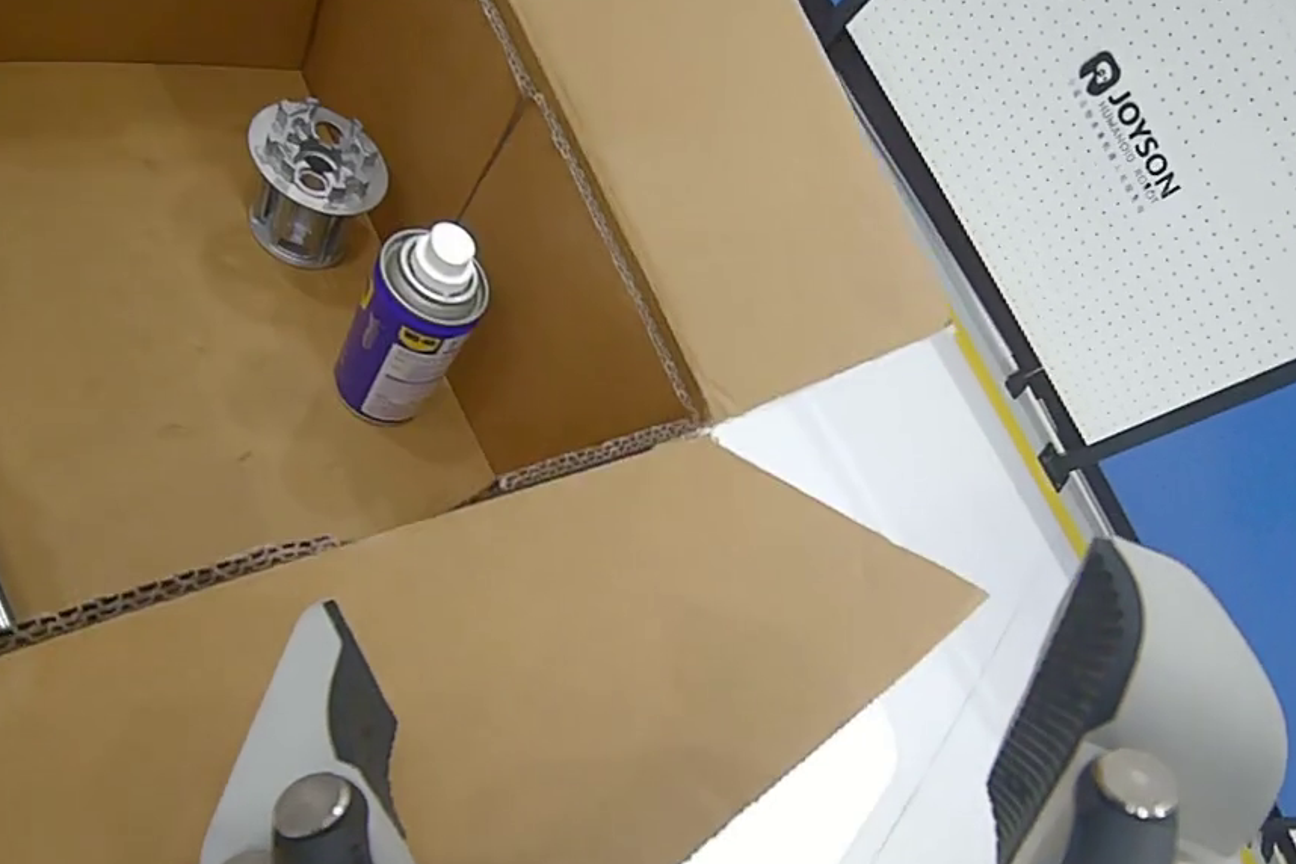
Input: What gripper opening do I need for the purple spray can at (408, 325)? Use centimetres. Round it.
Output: 4 cm
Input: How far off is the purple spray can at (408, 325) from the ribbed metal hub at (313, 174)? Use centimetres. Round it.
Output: 10 cm
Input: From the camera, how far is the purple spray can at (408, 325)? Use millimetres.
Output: 291 mm
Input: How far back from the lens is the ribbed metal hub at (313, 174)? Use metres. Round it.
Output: 0.32 m
